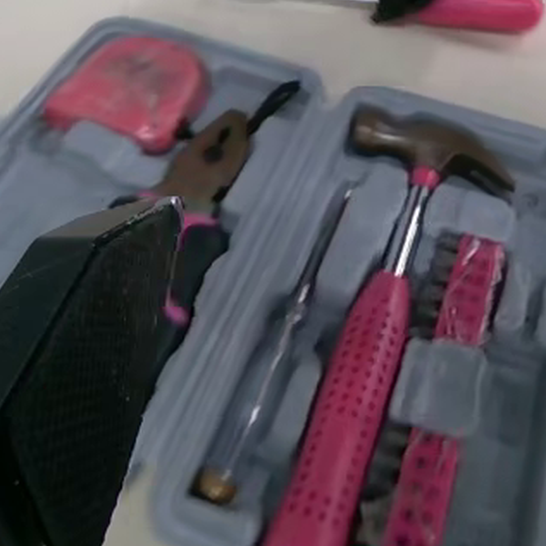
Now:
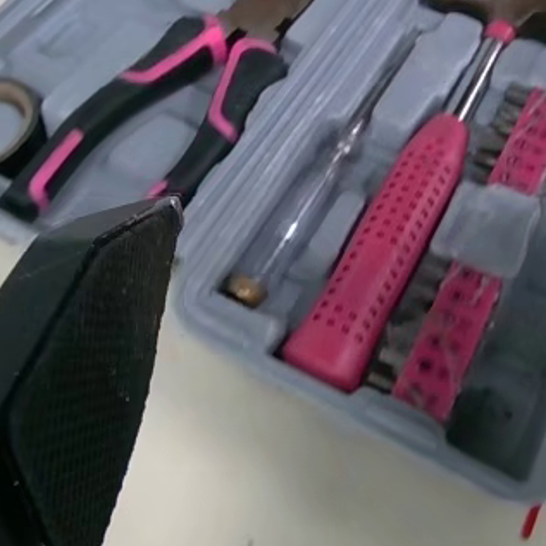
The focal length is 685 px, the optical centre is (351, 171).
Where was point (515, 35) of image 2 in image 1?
[439, 179]
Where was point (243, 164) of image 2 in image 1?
[199, 352]
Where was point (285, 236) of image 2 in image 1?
[248, 422]
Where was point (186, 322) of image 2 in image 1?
[164, 537]
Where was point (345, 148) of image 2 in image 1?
[294, 319]
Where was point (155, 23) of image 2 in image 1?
[89, 201]
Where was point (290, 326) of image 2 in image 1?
[265, 519]
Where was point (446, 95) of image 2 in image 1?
[384, 250]
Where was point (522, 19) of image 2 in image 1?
[444, 163]
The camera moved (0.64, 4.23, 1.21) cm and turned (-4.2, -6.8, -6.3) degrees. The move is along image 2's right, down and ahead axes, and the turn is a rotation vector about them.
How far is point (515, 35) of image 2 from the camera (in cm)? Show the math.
In image 1: (439, 179)
Lens distortion: small
With the camera's turn undone = (439, 179) rotated by (4.2, 6.8, 6.3) degrees = (525, 143)
Shift in y = 143 - 35 = 108 px
Pixels from centre = 143 - 171 = -28 px
Depth = (focal length × move down - pixels from centre × move ahead) / shift = (685 × 4.23 - (-28) × 1.21) / 108 = (2897.55 - (-33.88)) / 108 = 2931.43 / 108 = 27.1 cm
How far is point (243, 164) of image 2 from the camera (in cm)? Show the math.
In image 1: (199, 352)
Lens distortion: small
With the camera's turn undone = (199, 352) rotated by (4.2, 6.8, 6.3) degrees = (269, 284)
Shift in y = 284 - 164 = 120 px
Pixels from centre = 284 - 171 = 113 px
Depth = (focal length × move down - pixels from centre × move ahead) / shift = (685 × 4.23 - 113 × 1.21) / 120 = (2897.55 - 136.73) / 120 = 2760.82 / 120 = 23.0 cm
